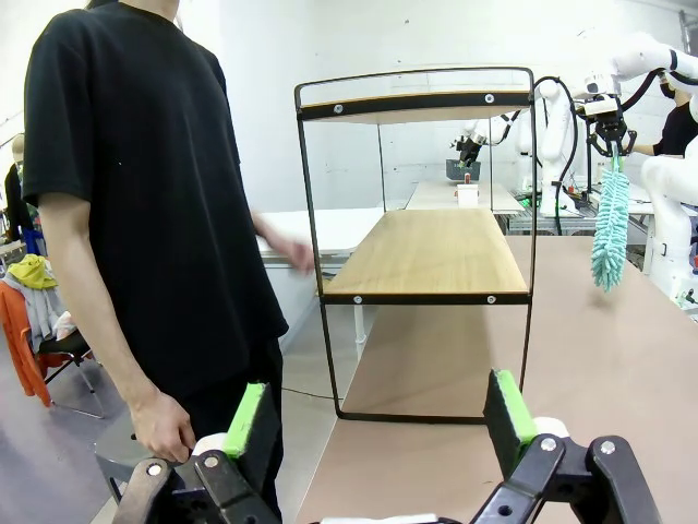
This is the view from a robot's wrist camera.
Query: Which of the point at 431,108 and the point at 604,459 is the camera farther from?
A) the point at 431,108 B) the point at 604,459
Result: A) the point at 431,108
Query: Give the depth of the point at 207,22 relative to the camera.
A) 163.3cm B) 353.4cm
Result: A) 163.3cm
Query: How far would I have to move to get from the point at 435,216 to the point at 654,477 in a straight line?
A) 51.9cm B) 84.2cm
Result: A) 51.9cm
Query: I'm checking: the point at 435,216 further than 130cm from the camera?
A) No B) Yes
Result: A) No
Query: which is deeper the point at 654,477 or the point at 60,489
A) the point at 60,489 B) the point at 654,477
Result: A) the point at 60,489
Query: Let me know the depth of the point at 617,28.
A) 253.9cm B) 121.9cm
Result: A) 253.9cm
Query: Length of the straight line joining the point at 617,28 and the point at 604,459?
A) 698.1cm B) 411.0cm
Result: B) 411.0cm
